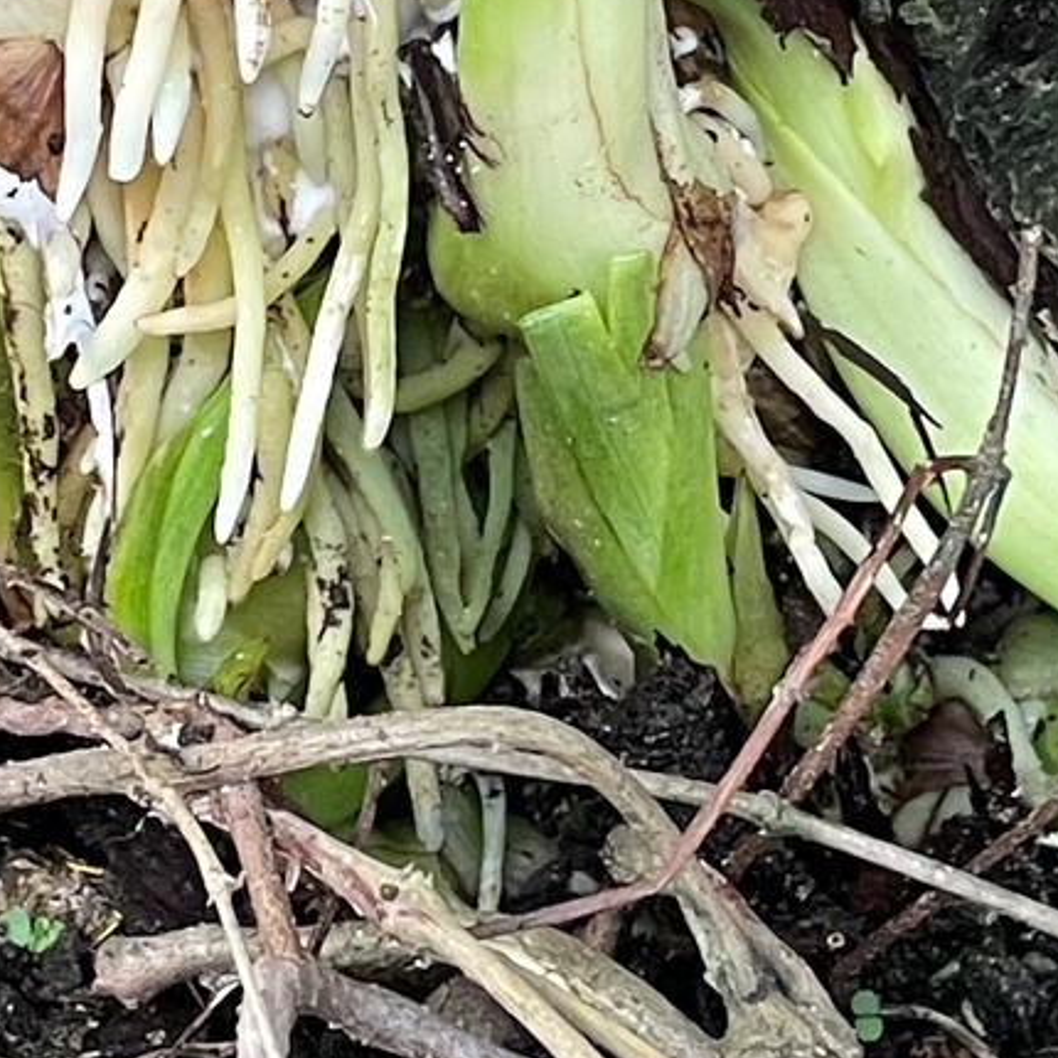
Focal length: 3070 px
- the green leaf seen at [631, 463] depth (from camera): 43 cm
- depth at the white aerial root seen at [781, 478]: 45 cm
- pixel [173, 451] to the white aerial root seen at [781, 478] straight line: 9 cm
